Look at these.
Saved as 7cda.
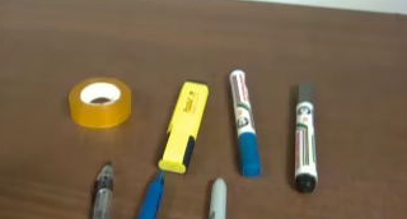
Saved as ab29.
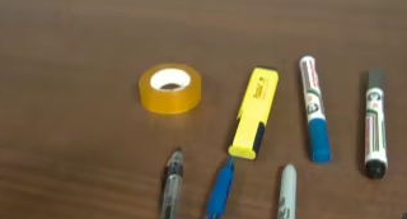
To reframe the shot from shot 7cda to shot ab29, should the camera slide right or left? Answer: Left
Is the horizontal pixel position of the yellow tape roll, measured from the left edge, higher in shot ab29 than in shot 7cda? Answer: Yes
